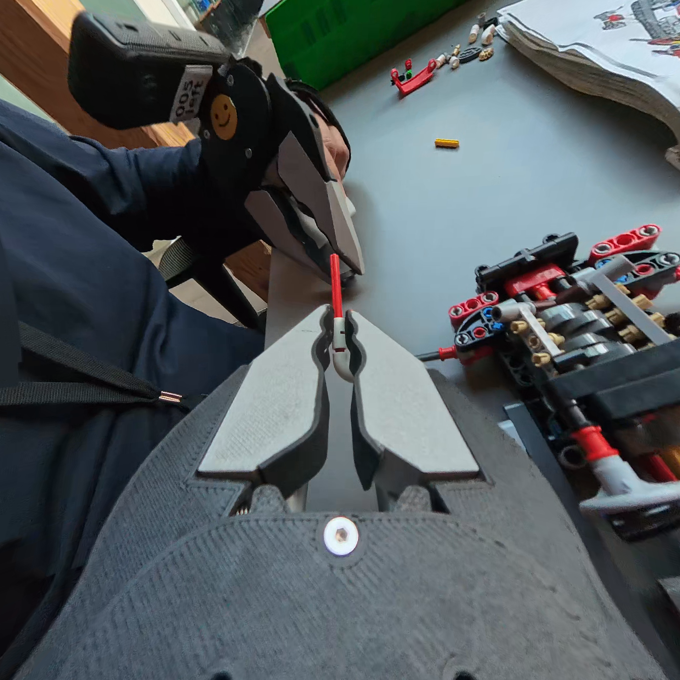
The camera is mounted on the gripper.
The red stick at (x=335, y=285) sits 15.4 cm from the camera.
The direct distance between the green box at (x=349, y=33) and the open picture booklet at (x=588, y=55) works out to 34.1 cm.
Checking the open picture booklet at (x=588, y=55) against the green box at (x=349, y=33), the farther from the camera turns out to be the green box.
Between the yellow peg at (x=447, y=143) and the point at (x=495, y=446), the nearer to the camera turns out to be the point at (x=495, y=446).
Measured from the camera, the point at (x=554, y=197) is 17.6 cm away.
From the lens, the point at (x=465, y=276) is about 18.1 cm away.
